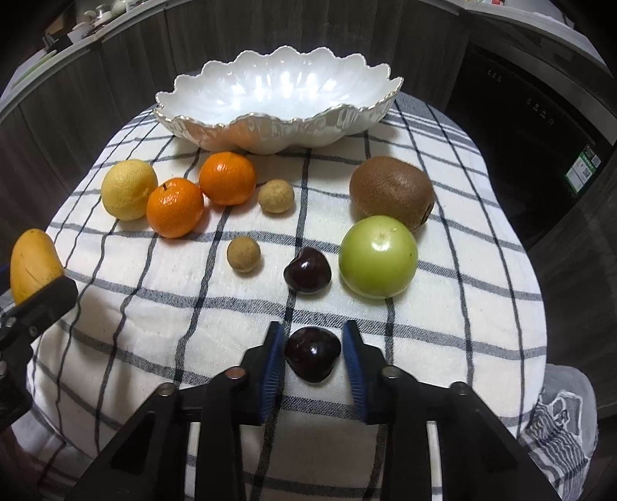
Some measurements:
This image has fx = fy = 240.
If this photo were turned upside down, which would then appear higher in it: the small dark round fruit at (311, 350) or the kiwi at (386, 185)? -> The small dark round fruit.
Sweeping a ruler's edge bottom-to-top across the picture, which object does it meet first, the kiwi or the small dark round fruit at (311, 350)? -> The small dark round fruit.
